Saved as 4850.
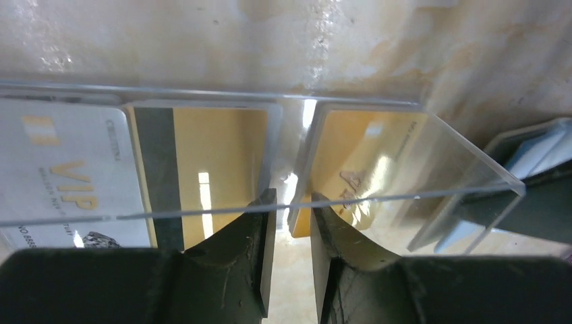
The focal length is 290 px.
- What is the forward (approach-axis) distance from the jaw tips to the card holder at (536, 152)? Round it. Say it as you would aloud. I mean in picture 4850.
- four centimetres
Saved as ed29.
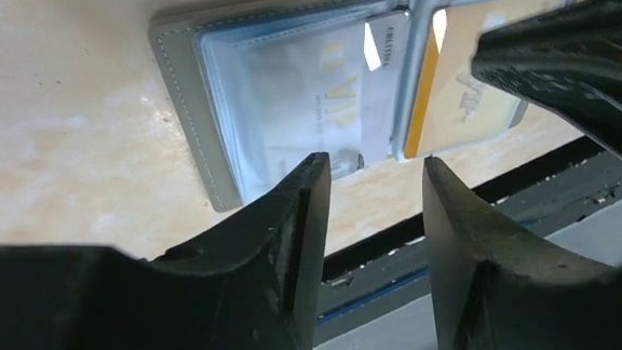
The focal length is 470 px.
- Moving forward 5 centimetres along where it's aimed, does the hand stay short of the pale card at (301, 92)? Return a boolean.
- false
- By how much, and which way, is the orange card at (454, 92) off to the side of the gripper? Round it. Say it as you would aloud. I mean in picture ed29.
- three centimetres right
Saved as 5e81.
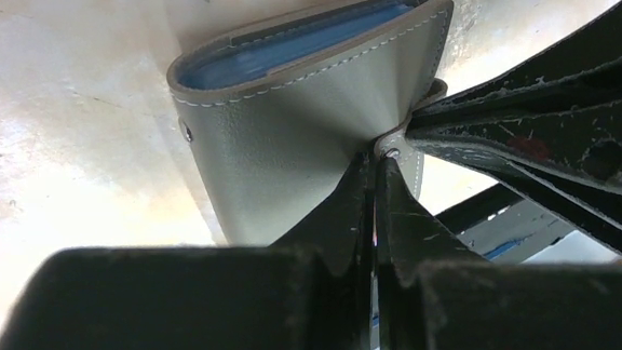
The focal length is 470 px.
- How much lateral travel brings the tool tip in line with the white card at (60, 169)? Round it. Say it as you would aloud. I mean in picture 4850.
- nine centimetres left
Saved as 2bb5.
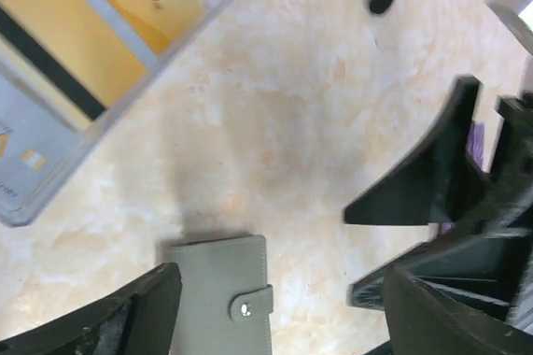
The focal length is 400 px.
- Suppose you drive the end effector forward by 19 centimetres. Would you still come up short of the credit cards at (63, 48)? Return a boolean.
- false
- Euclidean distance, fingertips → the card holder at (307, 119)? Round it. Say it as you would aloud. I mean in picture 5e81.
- four centimetres
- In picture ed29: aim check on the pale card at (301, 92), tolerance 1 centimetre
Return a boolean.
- false
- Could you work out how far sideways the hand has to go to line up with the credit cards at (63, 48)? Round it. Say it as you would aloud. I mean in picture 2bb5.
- twelve centimetres left
